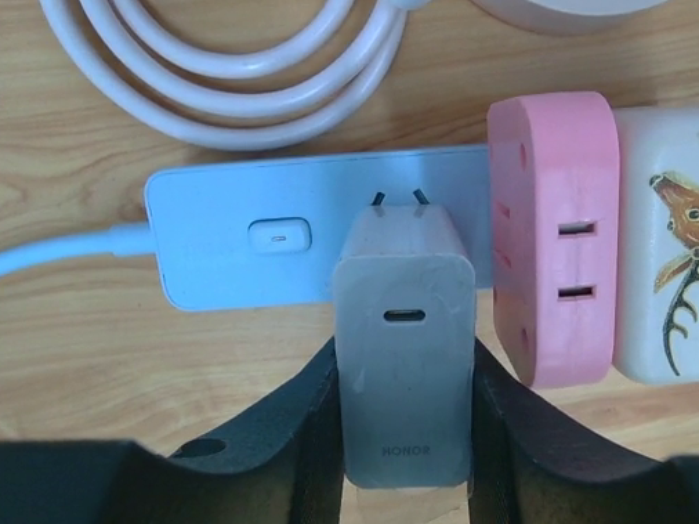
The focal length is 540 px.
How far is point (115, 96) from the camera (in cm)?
16.4
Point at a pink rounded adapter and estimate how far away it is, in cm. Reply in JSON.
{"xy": [554, 145], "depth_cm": 9.9}
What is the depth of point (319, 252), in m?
0.163
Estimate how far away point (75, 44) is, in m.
0.158
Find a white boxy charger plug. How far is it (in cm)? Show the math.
Pixel: (404, 274)
Opposite edges: (336, 346), (474, 346)
Apparent span = 474 - 336 = 138 px
True span ≈ 2.8 cm
Distance = focal length * true span / apparent span = 540 * 2.8 / 138 = 11.0 cm
